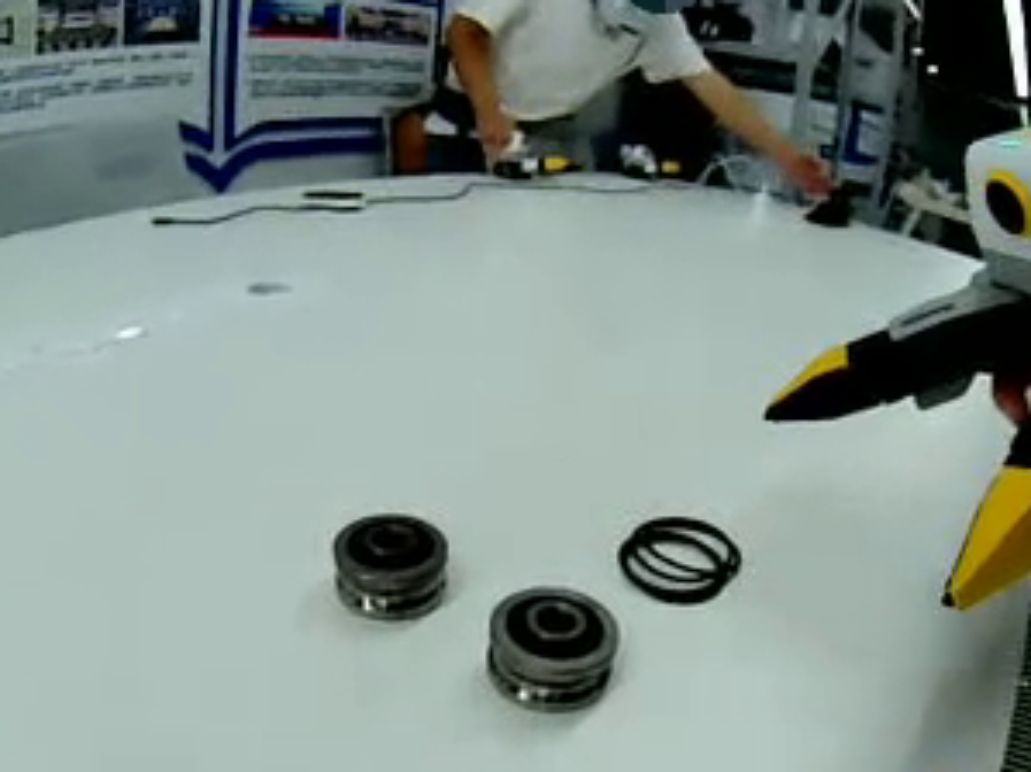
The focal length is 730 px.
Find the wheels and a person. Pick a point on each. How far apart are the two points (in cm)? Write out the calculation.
Wheels: at (391, 563), depth ≈ 25.2 cm
Person: at (563, 15), depth ≈ 137.0 cm
Difference in the image plane ≈ 103.5 cm
Depth difference = 137.0 − 25.2 = 111.8 cm
Straight-line distance = √(difference in the image plane² + depth difference²) = √(103.5² + 111.8²) = 152.4 cm
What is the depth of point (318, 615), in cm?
25.1
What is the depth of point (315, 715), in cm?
21.0
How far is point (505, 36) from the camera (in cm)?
141.1
